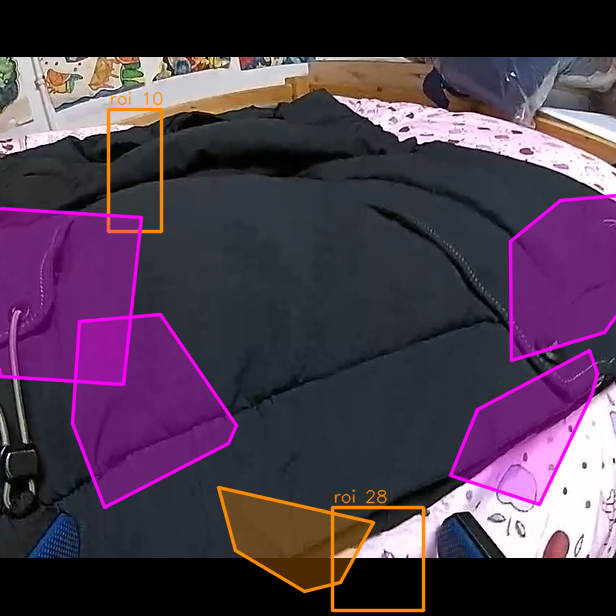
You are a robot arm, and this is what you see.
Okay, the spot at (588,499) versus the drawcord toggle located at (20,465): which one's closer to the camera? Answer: drawcord toggle located at (20,465)
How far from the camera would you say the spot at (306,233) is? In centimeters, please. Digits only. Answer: 16.8
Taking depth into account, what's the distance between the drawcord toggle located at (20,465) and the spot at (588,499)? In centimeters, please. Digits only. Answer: 20.2
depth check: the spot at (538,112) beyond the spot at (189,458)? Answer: yes
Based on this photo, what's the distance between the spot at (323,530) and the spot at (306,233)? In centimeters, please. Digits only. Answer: 10.9
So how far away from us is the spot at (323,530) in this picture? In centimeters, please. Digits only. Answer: 9.7
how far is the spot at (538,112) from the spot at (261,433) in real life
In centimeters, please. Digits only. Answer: 76.1
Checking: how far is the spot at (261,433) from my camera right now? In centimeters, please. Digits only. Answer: 11.6
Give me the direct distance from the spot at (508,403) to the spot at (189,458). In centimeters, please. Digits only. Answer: 10.0
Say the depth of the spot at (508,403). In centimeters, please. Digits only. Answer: 12.8
